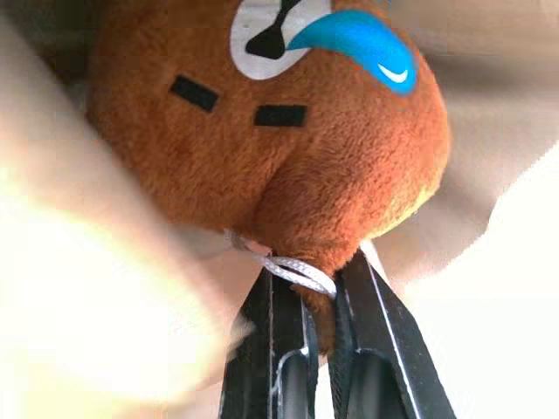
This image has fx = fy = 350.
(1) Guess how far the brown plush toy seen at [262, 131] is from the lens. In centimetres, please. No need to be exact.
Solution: roughly 8 centimetres
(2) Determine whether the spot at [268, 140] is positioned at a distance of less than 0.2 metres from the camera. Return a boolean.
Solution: true
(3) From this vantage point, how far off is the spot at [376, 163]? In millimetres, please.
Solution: roughly 75 millimetres
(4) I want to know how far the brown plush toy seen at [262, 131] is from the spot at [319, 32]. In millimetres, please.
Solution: roughly 29 millimetres
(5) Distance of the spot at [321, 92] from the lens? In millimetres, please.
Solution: roughly 80 millimetres
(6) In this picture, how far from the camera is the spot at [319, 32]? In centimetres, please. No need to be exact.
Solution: roughly 9 centimetres
